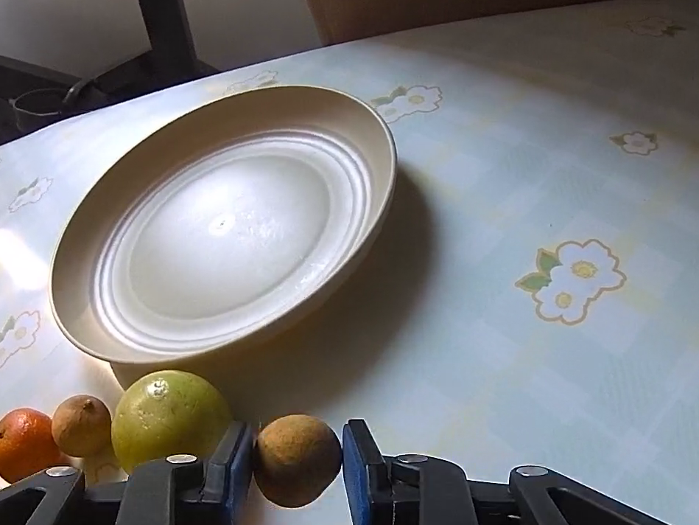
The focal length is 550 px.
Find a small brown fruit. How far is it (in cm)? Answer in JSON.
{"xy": [297, 461], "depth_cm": 12.3}
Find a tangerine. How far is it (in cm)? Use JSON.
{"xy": [23, 439], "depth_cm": 21.9}
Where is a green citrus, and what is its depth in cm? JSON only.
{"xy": [168, 416], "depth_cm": 18.4}
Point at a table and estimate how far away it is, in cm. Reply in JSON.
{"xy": [655, 248], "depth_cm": 19.7}
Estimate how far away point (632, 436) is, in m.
0.159
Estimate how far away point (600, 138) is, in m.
0.244
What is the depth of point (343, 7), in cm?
40.3
